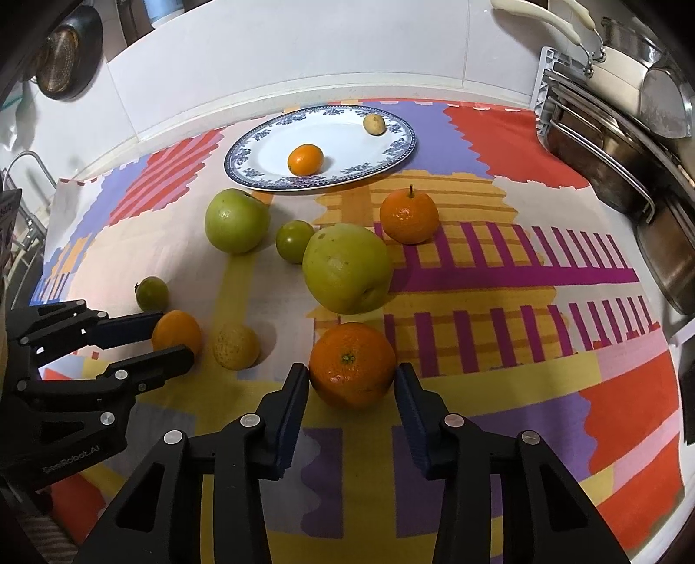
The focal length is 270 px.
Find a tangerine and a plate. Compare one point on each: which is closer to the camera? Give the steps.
Tangerine: pixel (353, 359), depth: about 11.1 cm
Plate: pixel (353, 153), depth: about 25.4 cm
Compare the depths: 11.1 < 25.4
Closer: tangerine
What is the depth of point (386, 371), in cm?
11.3
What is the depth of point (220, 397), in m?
0.137
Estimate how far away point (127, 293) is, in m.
0.186
